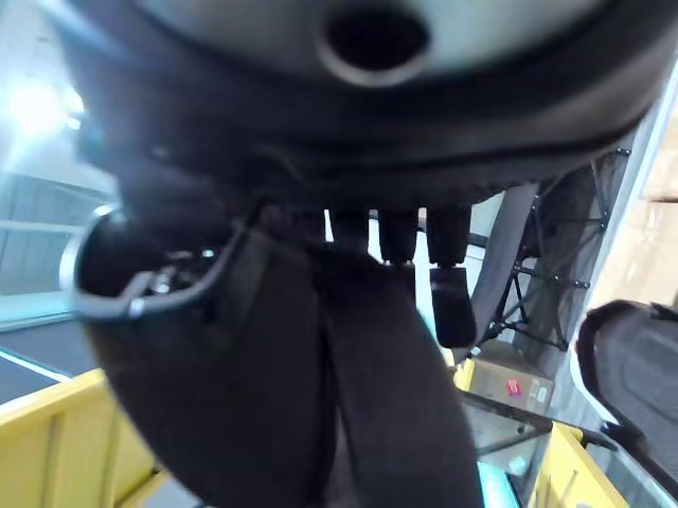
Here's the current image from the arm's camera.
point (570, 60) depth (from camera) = 0.05 metres
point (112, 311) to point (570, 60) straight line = 0.08 metres
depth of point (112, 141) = 0.05 metres
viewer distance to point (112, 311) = 0.06 metres
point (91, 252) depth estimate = 0.06 metres
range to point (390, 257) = 0.11 metres
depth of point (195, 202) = 0.06 metres
